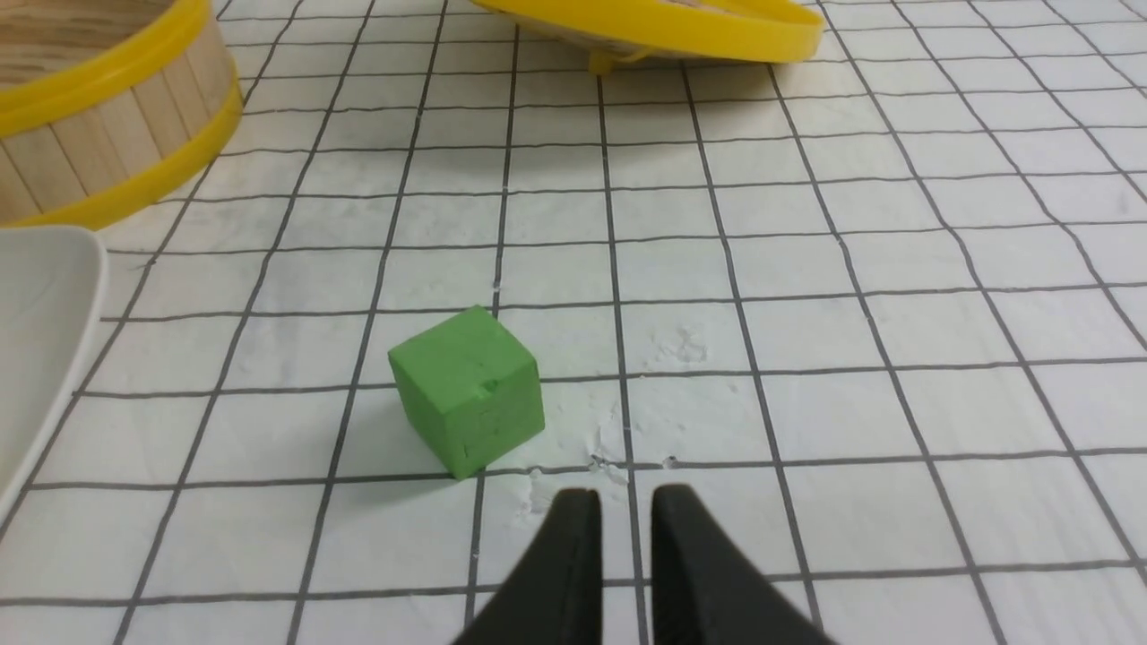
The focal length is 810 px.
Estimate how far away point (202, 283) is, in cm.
33.5
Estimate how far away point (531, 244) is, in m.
0.35
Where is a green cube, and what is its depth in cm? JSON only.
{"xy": [468, 390], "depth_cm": 24.2}
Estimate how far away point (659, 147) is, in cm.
40.4
